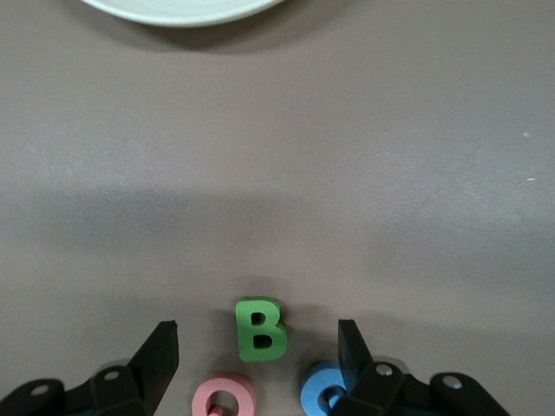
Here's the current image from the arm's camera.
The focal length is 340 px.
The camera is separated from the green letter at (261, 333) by 17 cm.
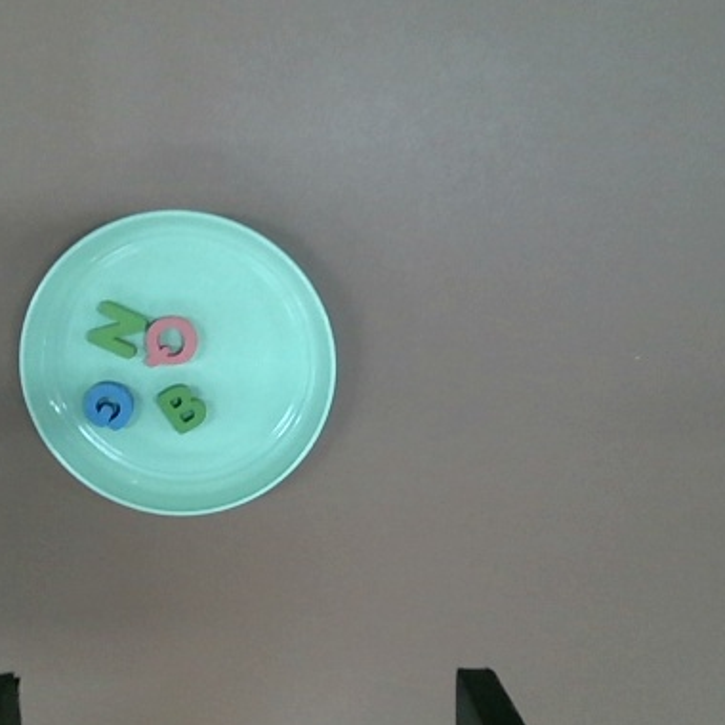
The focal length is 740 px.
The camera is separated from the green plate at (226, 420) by 49 cm.
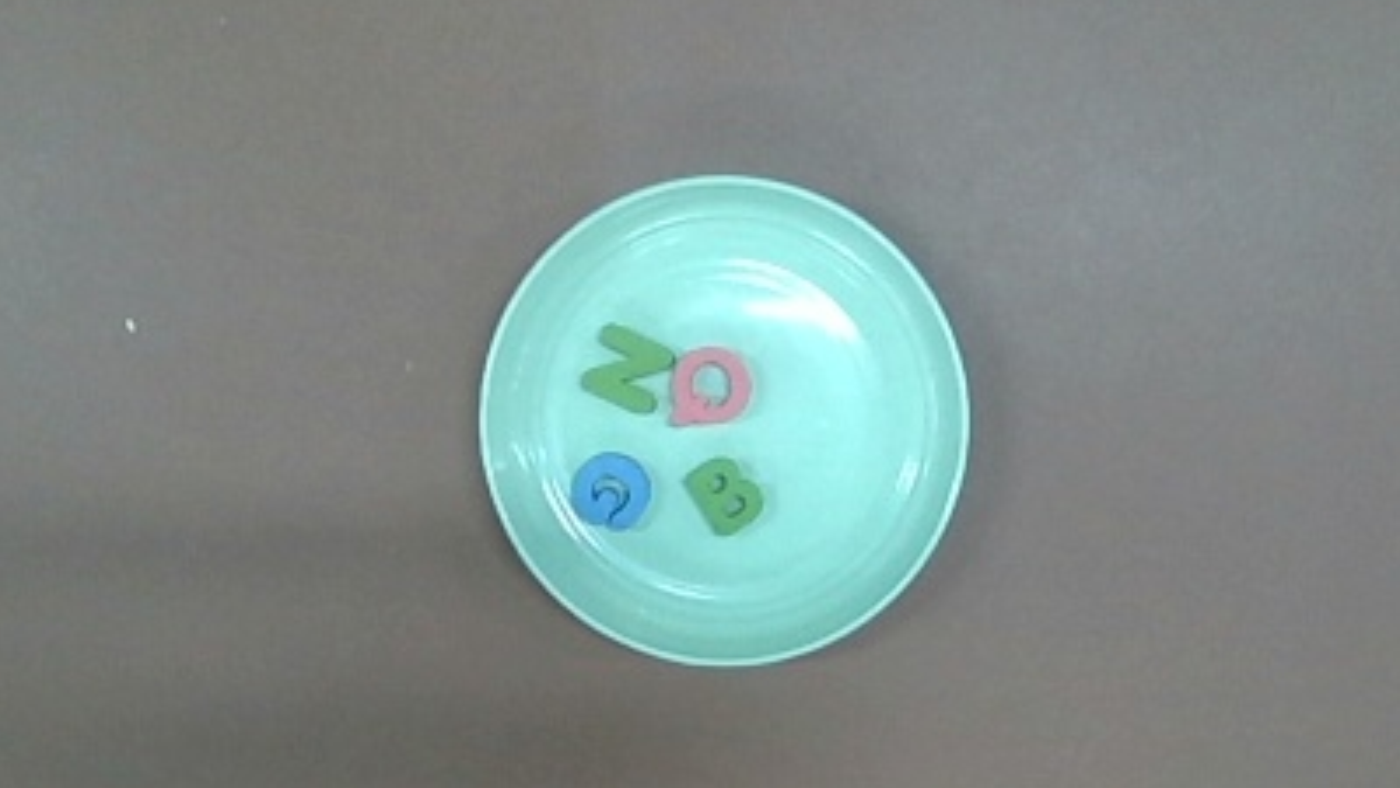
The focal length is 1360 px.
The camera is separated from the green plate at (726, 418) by 56 cm.
